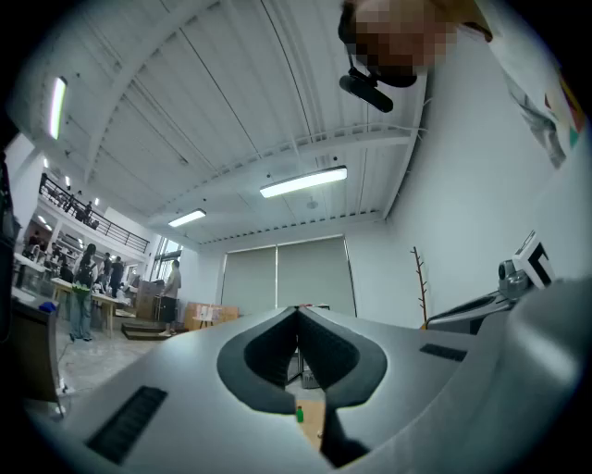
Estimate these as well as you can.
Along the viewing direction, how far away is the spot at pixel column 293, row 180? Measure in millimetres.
Looks like 1688 millimetres.

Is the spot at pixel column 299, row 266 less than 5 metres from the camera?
yes

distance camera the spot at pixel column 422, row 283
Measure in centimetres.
Maybe 178.8 centimetres.

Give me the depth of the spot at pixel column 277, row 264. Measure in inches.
That's 137.1 inches.

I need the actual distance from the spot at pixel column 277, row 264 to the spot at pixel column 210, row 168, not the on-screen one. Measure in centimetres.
About 254.6 centimetres.

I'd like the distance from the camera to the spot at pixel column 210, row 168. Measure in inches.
Roughly 70.4 inches from the viewpoint.

